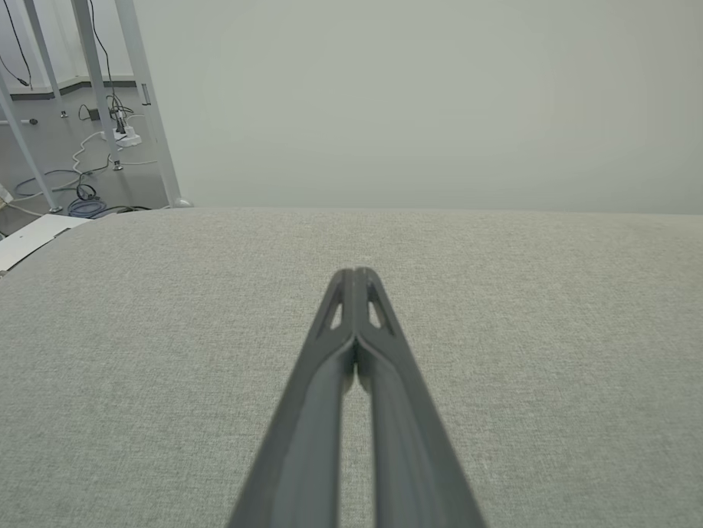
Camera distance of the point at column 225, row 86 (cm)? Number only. 58.8
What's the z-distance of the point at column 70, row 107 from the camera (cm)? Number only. 221.2
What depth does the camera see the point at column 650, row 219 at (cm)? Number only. 46.4
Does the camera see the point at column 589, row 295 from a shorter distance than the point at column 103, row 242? Yes.
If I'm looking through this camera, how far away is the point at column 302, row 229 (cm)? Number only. 40.5
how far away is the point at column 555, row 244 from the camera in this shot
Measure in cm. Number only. 38.7
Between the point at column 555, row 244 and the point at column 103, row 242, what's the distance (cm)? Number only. 48.1
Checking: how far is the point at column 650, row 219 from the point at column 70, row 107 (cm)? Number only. 291.8
